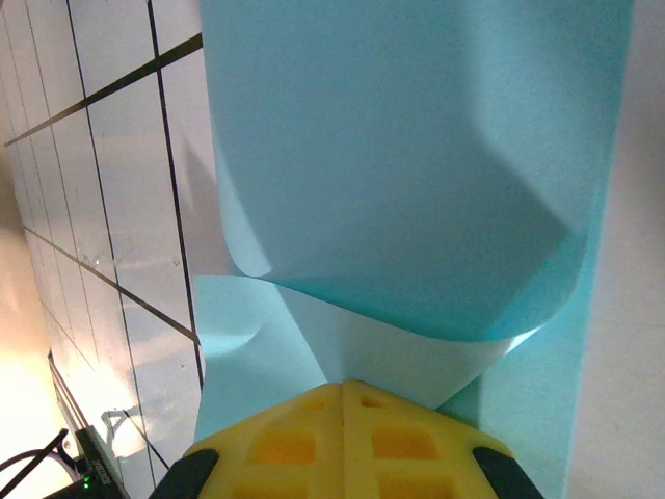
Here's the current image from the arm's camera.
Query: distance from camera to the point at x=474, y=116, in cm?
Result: 6 cm
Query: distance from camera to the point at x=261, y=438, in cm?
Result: 7 cm
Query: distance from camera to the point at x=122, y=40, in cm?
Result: 16 cm
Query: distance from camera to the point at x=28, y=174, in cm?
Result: 40 cm
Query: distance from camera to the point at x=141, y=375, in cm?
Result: 23 cm
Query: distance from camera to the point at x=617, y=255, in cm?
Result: 5 cm
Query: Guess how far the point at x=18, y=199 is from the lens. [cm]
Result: 51 cm
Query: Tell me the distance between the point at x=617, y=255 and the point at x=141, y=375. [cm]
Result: 24 cm
